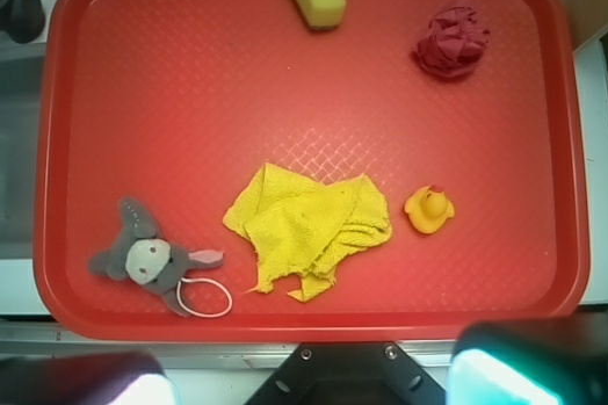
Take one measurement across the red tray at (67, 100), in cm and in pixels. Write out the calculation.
Physical span ≈ 41.2 cm
Edges: (38, 151), (581, 151)
Span in the image = 581 - 38 = 543 px
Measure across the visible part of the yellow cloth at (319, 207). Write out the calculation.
Physical span ≈ 9.4 cm
Edges: (258, 257), (361, 174)
Span in the image = √((361 - 258)² + (257 - 174)²) = 132 px
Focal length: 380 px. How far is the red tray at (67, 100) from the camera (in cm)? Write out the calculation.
Distance = focal length × physical span / span in the image = 380 × 41.2 / 543 = 28.8 cm
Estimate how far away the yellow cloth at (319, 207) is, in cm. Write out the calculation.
Distance = focal length × physical span / span in the image = 380 × 9.4 / 132 = 27.1 cm
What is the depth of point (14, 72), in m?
0.290
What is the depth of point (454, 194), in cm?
29.2
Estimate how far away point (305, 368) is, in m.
0.262
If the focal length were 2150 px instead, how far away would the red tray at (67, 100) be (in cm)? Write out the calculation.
Distance = focal length × physical span / span in the image = 2150 × 41.2 / 543 = 163.1 cm
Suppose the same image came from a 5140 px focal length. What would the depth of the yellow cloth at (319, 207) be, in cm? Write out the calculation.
Distance = focal length × physical span / span in the image = 5140 × 9.4 / 132 = 366.0 cm
